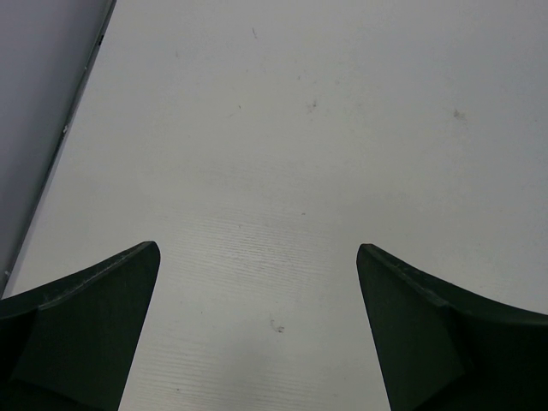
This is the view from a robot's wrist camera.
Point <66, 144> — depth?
around 391 millimetres
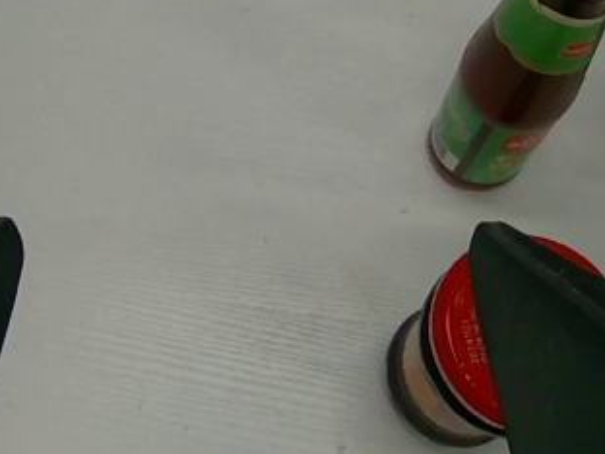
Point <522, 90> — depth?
around 300 millimetres
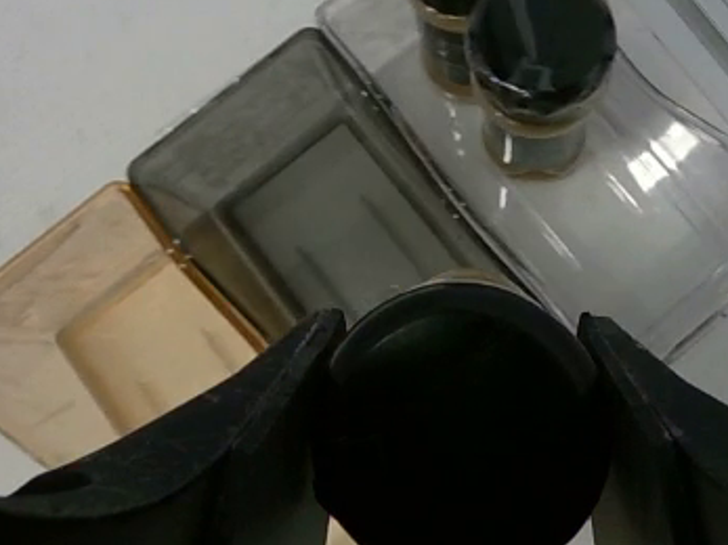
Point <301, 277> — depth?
around 327 millimetres
